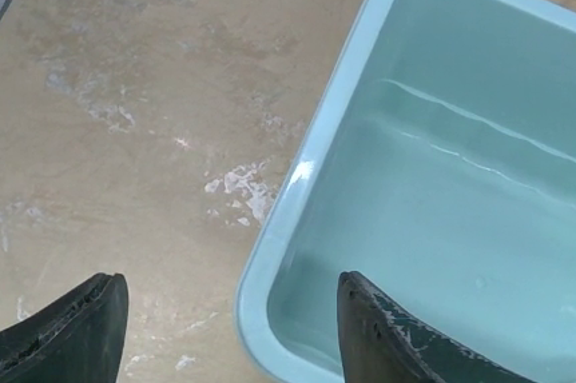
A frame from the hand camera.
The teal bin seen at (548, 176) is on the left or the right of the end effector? Right.
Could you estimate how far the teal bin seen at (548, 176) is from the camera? About 0.392 metres.
